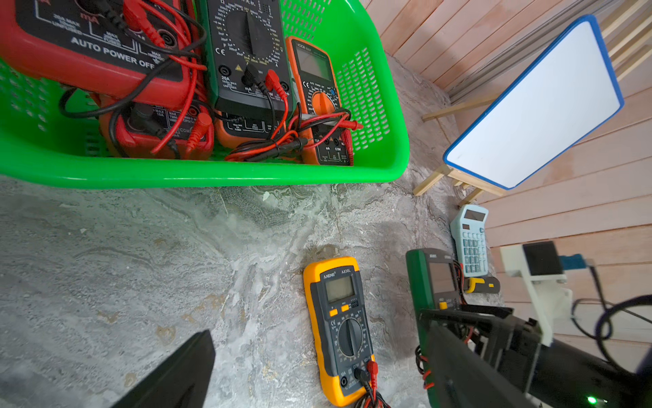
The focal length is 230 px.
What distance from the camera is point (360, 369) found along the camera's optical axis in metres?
0.246

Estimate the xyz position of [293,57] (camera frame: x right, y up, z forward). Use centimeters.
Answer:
(-3.3, 17.6, 28.5)

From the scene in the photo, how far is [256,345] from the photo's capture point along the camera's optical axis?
0.228 m

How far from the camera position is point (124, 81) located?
13.4 cm

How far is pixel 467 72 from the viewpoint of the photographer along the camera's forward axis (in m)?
0.657

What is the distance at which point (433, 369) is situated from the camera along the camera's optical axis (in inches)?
3.65

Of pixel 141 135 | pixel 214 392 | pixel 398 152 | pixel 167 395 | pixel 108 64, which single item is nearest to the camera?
pixel 167 395

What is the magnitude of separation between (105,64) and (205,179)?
0.250 feet

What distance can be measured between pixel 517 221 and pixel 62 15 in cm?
81.6

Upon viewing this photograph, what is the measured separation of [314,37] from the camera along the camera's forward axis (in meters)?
0.338

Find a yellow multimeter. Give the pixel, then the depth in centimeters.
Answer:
(340,327), 25.1 centimeters

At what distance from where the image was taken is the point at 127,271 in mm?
188

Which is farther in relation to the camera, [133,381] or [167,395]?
[133,381]

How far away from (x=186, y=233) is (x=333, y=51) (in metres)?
0.314

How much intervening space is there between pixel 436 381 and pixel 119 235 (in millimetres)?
241

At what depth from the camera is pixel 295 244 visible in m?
0.280

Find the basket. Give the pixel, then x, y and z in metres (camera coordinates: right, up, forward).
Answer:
[212, 174], at (-0.071, 0.021, 0.150)

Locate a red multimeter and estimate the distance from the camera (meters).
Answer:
(81, 60), 0.120 meters

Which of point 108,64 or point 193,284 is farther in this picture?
point 193,284

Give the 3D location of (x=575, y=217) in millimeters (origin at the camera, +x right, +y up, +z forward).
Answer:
(577, -19, 515)
